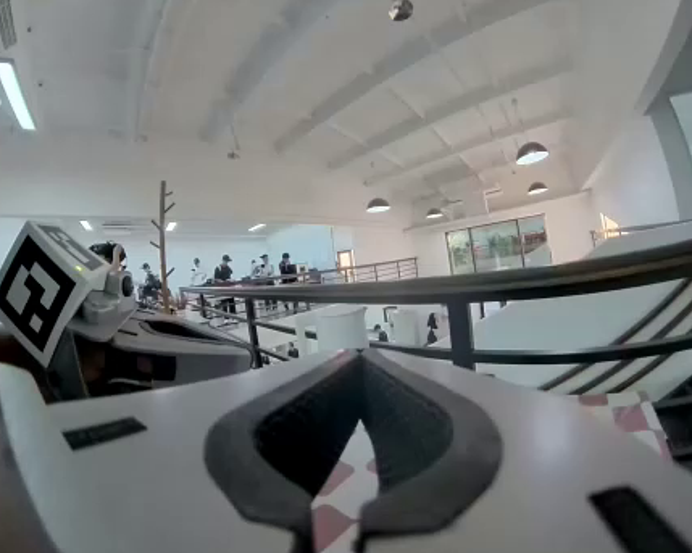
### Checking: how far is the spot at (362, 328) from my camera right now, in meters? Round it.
0.7

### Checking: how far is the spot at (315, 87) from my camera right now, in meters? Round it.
3.0

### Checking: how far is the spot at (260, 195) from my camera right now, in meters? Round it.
4.6

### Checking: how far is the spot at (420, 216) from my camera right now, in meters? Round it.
5.9

